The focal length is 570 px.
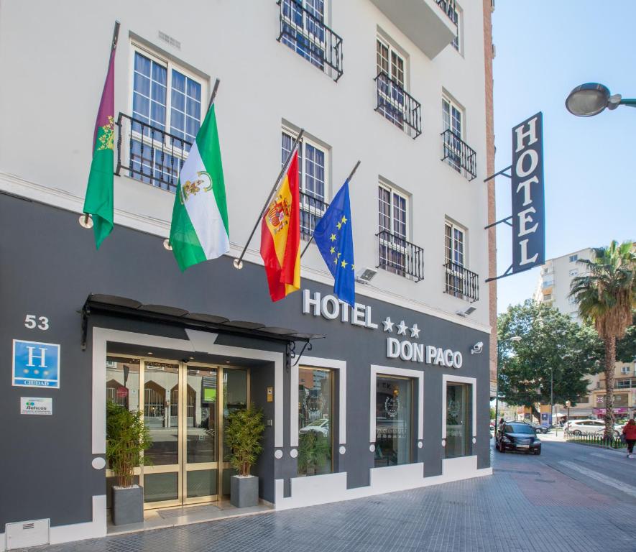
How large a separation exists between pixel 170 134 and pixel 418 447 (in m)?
9.37

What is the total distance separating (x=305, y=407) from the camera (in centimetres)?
1098

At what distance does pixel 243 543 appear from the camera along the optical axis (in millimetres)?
7871

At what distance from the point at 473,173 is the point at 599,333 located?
19307 mm

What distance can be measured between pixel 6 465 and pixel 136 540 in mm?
2038

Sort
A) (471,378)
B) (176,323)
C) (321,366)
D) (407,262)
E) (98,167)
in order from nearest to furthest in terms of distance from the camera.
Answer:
(98,167)
(176,323)
(321,366)
(407,262)
(471,378)

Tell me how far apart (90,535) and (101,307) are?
2.94 meters

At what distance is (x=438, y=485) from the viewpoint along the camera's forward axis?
1420cm

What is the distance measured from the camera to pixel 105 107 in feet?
22.4

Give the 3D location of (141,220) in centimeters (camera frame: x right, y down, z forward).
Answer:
(-258, -81, 831)

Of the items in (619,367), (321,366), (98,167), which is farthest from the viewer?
(619,367)

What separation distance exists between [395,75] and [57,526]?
1248 centimetres

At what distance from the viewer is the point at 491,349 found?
21094 mm

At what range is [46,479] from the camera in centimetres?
696

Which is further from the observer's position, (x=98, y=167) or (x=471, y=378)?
(x=471, y=378)

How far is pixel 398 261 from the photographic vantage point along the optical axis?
1382 cm

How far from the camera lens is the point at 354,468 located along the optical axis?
11.7 metres

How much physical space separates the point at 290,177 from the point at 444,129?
9425 millimetres

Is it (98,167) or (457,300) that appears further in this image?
(457,300)

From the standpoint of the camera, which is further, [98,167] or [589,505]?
[589,505]

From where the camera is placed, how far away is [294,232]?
27.9 feet

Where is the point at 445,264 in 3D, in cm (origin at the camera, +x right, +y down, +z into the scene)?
(350, -33, 1564)

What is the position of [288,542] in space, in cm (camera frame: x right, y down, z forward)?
(-42, 380, 810)
